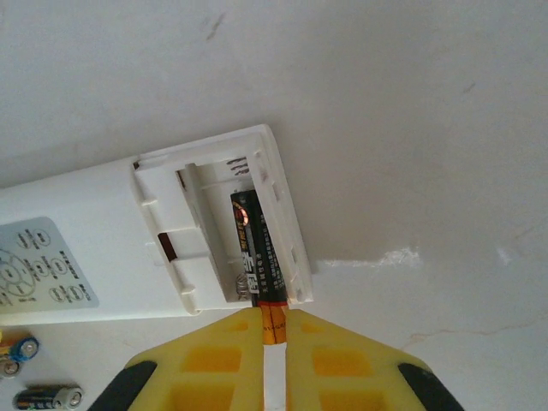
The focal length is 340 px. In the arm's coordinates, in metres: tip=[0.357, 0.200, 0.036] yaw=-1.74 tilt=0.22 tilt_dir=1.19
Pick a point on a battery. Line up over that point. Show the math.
Battery: pixel (254, 247)
Where the gripper would land: (282, 309)
Error right in the picture ≈ -0.008 m
Error up in the picture ≈ 0.022 m
Picture right, in the arm's axes = (cos(yaw), sin(yaw)) = (cos(-1.74), sin(-1.74)) = (-0.168, -0.986)
Picture up, in the arm's axes = (-sin(yaw), cos(yaw)) = (0.986, -0.168)
Move = error right × picture right + error up × picture up = -0.008 × (-0.168, -0.986) + 0.022 × (0.986, -0.168) = (0.023, 0.004) m
Goal = tip + move = (0.357, 0.200) + (0.023, 0.004) = (0.380, 0.204) m
Distance to move = √(0.023² + 0.004²) = 0.023 m
Lined up before the move (within 0.02 m)? 0.023 ≥ 0.02, so no
